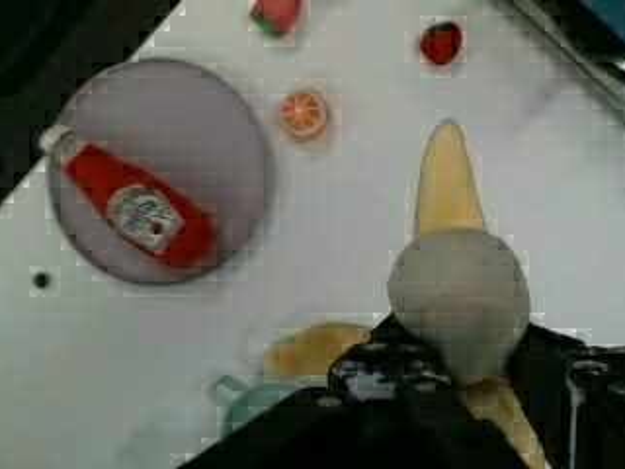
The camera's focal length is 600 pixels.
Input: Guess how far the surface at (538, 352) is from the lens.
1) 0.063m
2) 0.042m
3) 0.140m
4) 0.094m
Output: 3)
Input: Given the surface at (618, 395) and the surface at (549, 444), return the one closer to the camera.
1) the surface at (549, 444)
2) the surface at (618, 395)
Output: 2)
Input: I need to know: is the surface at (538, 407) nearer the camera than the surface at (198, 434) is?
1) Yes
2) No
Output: 1)
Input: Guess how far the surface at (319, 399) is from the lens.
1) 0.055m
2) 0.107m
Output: 2)
